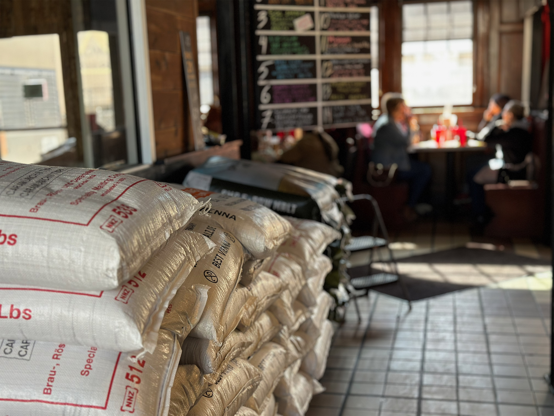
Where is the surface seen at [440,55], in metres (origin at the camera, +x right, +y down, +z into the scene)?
(2.42, -2.25, 8.86)

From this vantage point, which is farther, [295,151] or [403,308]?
[295,151]

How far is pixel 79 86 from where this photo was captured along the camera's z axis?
11.8 feet

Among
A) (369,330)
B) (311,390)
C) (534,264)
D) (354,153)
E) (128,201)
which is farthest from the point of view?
(354,153)

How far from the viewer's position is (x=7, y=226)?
1.16 meters

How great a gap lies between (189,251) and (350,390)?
71.5 inches

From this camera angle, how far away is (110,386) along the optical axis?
3.88 feet

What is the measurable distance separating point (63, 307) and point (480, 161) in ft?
24.5

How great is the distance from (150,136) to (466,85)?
23.0 feet

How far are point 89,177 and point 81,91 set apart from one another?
8.35 feet

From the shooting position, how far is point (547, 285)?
4.65 metres

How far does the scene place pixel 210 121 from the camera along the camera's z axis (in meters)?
5.54

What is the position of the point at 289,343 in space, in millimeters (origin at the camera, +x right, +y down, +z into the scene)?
(49, 543, 2414)

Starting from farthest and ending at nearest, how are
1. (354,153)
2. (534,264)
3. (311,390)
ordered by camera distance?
(354,153) → (534,264) → (311,390)

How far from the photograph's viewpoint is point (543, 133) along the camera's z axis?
6031mm

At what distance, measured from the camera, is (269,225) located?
2104 millimetres

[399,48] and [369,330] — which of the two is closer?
[369,330]

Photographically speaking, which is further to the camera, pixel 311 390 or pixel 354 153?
pixel 354 153

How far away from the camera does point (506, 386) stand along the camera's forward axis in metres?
3.02

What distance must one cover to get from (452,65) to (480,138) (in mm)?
1883

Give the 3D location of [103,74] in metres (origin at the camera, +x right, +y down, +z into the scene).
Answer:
(-0.96, -0.74, 3.31)

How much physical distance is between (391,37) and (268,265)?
7.16m

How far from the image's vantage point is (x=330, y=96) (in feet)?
15.1
